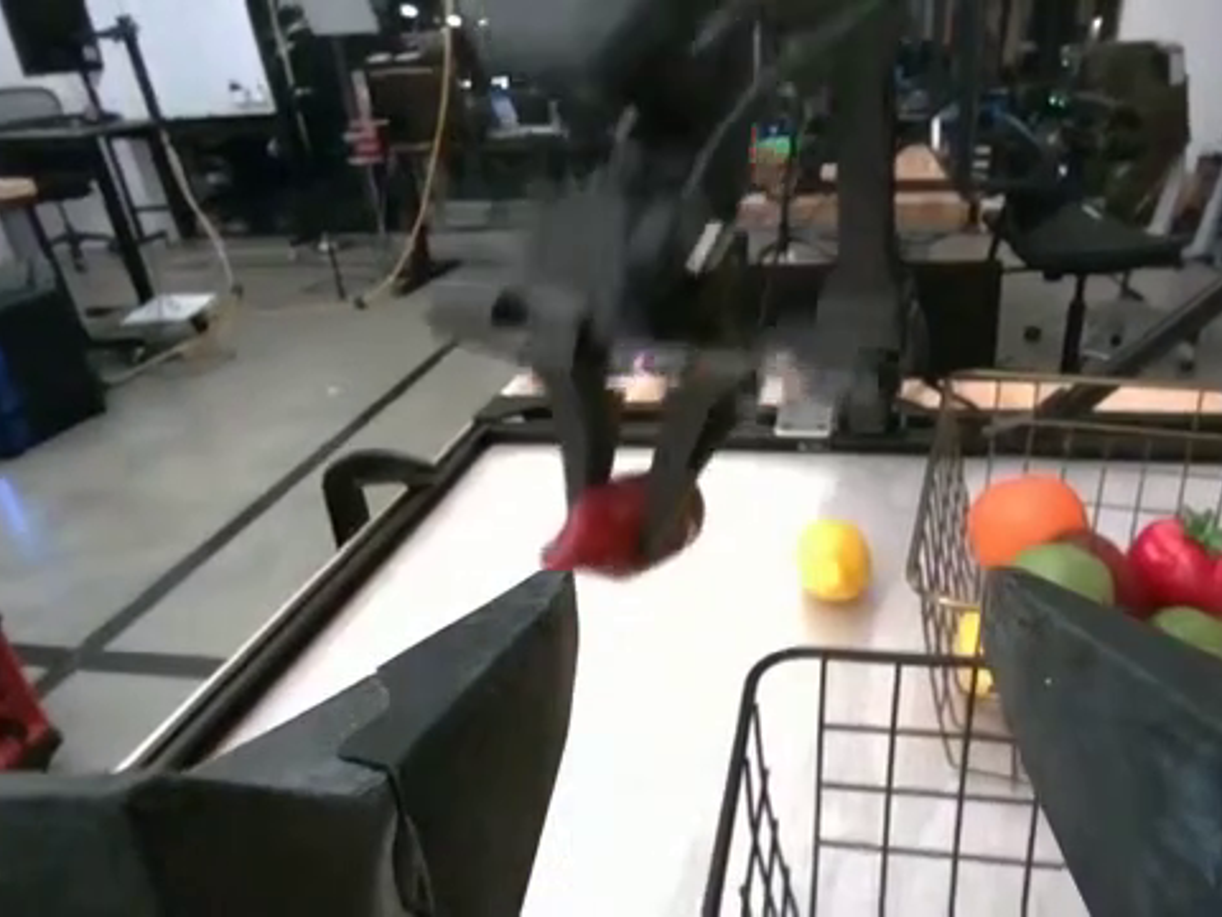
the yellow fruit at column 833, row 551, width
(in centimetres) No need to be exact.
~5 centimetres
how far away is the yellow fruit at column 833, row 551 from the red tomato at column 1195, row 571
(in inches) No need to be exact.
~8 inches
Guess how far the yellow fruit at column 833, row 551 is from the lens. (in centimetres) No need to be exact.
~54 centimetres
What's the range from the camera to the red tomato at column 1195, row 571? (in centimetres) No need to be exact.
~47 centimetres
